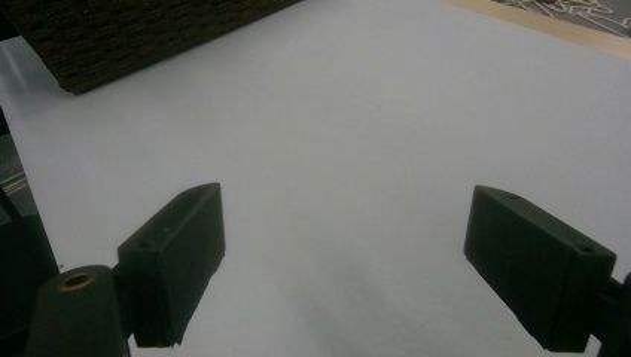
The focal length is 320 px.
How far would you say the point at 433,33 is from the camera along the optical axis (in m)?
0.37

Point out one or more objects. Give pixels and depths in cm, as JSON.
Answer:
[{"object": "basket", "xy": [134, 37], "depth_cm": 33.4}]

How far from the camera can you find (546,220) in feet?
0.25

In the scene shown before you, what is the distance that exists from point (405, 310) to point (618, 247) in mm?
139

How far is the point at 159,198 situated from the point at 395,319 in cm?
18.2

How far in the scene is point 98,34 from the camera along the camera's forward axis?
1.025 feet

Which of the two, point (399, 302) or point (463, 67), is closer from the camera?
point (399, 302)

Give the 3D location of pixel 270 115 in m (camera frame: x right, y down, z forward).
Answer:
(-0.041, -0.058, 0.295)

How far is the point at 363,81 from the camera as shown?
322 millimetres

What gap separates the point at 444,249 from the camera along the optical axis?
0.20 metres

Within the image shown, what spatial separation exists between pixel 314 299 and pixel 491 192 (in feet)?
0.42

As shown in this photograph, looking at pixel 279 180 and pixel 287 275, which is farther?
pixel 279 180

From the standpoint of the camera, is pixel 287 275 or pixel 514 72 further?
pixel 514 72

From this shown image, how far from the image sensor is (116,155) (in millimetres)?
273

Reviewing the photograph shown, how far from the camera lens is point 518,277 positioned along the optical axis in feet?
0.25

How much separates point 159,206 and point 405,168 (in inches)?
7.24

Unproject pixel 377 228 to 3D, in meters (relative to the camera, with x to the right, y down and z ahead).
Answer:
(0.041, 0.033, 0.214)

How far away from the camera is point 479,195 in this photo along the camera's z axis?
90 millimetres
